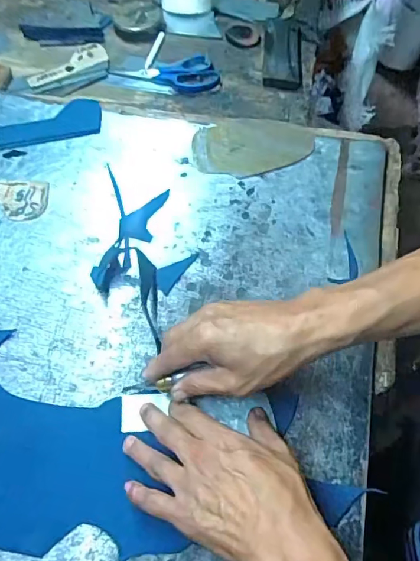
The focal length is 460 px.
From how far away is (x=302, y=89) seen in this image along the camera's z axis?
66.3cm

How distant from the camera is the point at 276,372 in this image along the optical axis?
1.122 ft

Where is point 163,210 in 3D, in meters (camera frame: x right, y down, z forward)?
(-0.053, -0.080, 0.519)

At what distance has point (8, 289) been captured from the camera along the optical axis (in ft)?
1.544

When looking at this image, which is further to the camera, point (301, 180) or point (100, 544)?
point (301, 180)

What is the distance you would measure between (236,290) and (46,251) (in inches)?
8.25

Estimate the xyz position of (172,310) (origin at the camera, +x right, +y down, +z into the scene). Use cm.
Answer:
(-3.8, 3.0, 46.1)

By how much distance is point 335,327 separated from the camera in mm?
332

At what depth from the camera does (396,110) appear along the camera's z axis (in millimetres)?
2083

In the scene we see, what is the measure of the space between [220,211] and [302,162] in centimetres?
11.8

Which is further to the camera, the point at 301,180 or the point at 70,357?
the point at 301,180

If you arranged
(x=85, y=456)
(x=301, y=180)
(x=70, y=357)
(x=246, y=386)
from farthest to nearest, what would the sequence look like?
(x=301, y=180) → (x=70, y=357) → (x=85, y=456) → (x=246, y=386)

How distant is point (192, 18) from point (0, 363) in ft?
2.027

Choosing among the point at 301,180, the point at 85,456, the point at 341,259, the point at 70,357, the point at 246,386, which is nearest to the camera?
the point at 246,386

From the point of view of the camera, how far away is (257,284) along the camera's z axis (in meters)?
0.473

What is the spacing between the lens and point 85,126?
0.582 m

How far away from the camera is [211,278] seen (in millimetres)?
478

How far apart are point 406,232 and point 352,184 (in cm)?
129.6

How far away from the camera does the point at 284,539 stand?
27.2 cm

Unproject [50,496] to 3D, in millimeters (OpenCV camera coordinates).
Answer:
(-132, 178, 380)

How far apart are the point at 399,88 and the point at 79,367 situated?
83.11 inches

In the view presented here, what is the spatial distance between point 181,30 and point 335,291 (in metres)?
0.579

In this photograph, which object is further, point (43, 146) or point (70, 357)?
point (43, 146)
